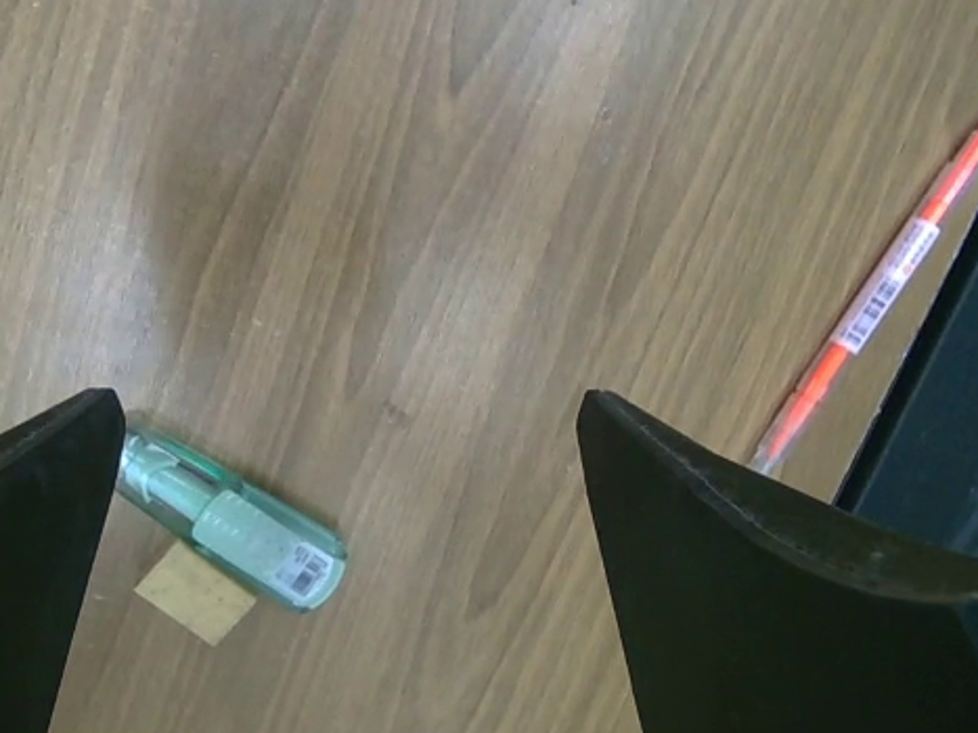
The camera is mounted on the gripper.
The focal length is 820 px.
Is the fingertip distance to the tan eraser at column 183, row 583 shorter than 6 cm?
no
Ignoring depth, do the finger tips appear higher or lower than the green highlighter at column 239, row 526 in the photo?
higher
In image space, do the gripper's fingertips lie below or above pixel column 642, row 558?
above
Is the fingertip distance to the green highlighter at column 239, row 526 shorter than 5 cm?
no
